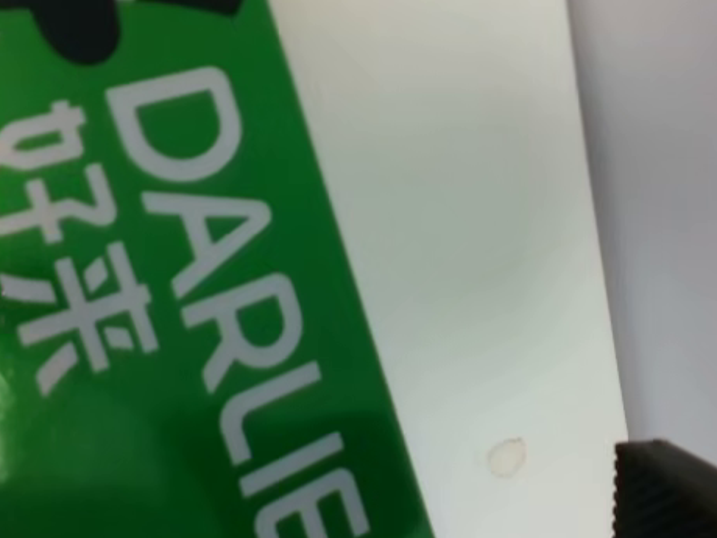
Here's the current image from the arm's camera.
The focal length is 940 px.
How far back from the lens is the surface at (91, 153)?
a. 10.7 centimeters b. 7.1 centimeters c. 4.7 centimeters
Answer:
a
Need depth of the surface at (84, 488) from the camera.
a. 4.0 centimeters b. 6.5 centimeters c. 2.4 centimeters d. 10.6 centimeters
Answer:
d
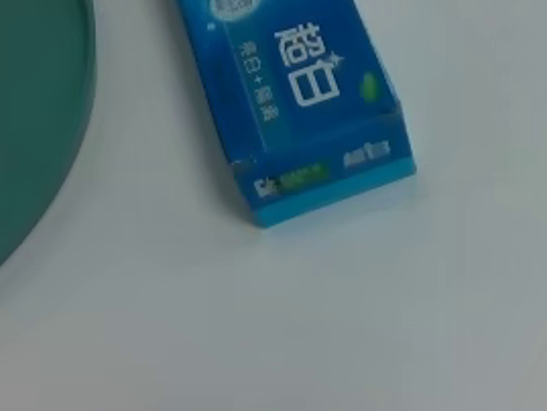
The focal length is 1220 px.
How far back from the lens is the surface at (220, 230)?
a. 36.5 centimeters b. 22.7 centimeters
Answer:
a
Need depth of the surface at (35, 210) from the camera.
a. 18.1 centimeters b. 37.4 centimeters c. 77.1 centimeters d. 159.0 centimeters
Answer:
b
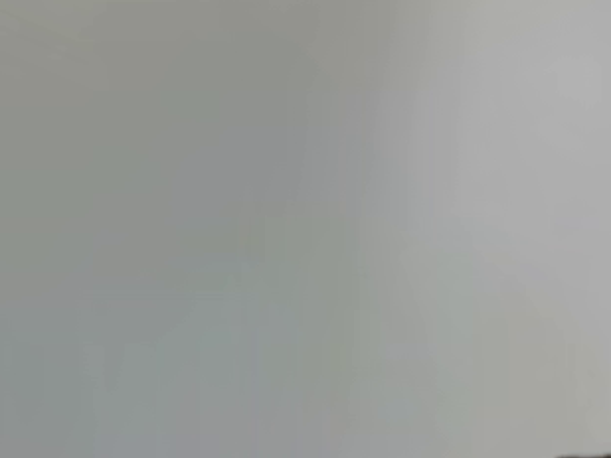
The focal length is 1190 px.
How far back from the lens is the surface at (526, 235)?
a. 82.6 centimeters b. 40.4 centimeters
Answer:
b
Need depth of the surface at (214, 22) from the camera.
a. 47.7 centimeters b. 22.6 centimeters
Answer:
a
